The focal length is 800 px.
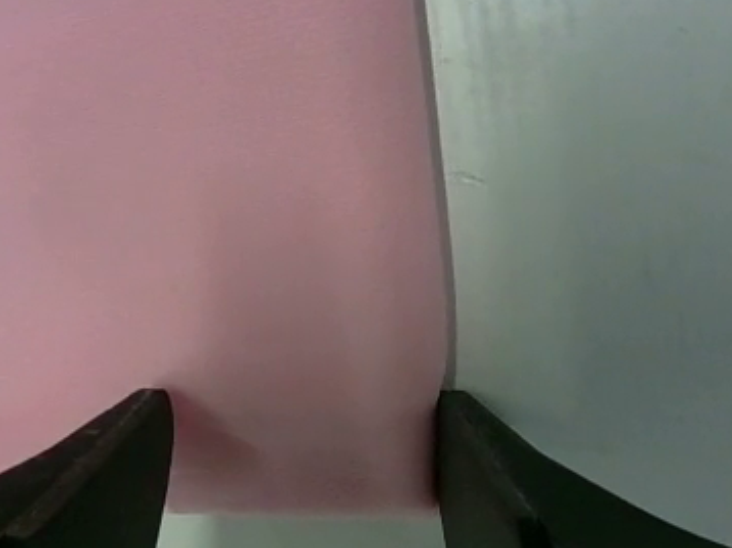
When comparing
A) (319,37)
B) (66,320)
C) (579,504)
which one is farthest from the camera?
(66,320)

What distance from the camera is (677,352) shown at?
135mm

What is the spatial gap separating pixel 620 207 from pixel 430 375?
4.3 centimetres

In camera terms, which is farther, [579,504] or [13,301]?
[13,301]

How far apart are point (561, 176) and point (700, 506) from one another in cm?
6.4

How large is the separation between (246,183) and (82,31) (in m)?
0.039

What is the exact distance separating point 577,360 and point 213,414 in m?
0.068

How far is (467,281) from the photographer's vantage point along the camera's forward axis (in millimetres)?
138

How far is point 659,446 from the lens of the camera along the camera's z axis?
0.140m

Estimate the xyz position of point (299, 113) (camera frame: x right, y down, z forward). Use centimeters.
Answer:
(-1.1, -2.6, 13.3)

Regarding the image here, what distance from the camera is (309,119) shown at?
5.24 inches

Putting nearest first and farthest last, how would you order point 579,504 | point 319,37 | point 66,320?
1. point 579,504
2. point 319,37
3. point 66,320

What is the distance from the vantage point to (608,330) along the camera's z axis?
0.137m

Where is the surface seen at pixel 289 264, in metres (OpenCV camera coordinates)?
(-0.013, -0.001, 0.140)

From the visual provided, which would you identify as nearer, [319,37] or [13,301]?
[319,37]

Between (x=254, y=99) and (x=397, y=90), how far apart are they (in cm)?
2.4

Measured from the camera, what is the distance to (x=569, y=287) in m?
0.136

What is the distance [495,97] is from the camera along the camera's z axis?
0.131 meters

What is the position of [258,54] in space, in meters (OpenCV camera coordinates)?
(-0.018, -0.036, 0.133)

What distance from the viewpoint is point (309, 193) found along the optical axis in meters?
0.136

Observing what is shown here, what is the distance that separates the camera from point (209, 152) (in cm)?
13.8

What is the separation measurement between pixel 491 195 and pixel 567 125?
16 millimetres
